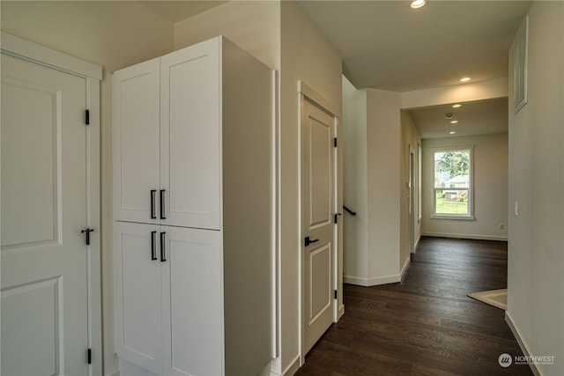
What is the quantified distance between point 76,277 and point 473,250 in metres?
6.79

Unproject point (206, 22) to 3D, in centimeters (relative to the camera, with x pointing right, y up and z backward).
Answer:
(-59, 130, -223)

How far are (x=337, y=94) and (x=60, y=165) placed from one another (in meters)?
2.40

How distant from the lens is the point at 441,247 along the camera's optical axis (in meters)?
6.25

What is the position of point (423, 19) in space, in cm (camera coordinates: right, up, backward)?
(116, 138, -234)

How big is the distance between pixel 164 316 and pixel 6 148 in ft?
4.05

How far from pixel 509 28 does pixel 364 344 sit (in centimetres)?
302

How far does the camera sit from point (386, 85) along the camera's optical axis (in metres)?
3.87

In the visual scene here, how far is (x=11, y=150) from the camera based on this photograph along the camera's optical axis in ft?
4.90

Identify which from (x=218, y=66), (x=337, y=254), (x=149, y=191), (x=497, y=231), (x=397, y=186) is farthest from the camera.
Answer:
(x=497, y=231)

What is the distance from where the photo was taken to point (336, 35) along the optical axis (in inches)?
102

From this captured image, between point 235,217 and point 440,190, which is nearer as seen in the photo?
point 235,217

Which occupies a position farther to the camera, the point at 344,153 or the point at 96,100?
the point at 344,153

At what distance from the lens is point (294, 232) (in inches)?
82.1

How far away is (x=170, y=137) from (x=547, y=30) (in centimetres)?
247

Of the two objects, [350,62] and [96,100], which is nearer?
[96,100]

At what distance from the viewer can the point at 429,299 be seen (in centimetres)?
337

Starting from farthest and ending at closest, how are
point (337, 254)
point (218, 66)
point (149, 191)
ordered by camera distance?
point (337, 254), point (149, 191), point (218, 66)

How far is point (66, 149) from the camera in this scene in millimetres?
1720

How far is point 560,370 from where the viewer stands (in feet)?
5.23

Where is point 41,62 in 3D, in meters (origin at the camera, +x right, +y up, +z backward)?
(-1.34, 0.70, -1.59)

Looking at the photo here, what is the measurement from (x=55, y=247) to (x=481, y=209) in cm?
842

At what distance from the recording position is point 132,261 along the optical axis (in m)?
1.86
